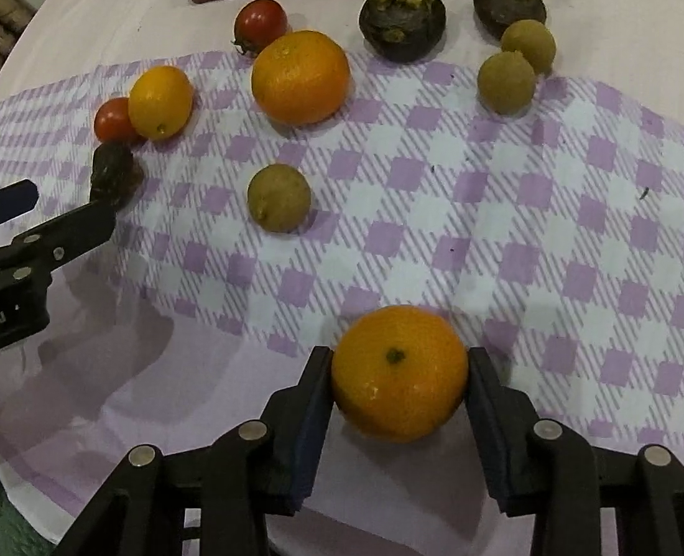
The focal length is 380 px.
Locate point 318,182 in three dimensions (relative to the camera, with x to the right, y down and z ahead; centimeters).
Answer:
(-1.0, -3.8, 15.2)

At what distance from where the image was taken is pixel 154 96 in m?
0.152

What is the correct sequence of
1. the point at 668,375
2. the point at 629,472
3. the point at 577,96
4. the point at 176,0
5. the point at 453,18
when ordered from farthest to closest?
the point at 176,0 > the point at 453,18 > the point at 577,96 > the point at 668,375 > the point at 629,472

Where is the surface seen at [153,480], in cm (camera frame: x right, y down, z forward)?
(-4.0, 4.1, 6.3)

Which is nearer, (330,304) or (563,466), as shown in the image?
(563,466)

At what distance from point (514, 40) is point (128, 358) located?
224mm

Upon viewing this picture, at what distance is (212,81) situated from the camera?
18.0 centimetres

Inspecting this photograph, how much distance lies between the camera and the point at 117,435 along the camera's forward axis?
0.164 m

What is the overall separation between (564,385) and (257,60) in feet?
0.564

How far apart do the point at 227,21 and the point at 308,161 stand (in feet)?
0.412

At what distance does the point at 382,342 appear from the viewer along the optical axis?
0.323 ft

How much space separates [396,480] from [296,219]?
0.102 meters

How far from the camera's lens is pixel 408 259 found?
0.447 ft

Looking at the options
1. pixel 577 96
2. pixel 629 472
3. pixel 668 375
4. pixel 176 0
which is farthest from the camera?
pixel 176 0

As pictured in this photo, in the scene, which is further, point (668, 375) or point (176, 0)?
point (176, 0)

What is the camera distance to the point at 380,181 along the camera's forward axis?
144 millimetres

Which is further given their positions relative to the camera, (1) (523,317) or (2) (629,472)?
(1) (523,317)

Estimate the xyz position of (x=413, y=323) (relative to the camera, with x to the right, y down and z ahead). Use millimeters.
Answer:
(19, 12, 103)

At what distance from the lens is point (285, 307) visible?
14.7cm

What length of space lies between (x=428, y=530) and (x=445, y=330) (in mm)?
80

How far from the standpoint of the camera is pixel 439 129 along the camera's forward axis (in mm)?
140

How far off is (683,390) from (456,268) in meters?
0.106

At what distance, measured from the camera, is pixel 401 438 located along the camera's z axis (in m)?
0.098
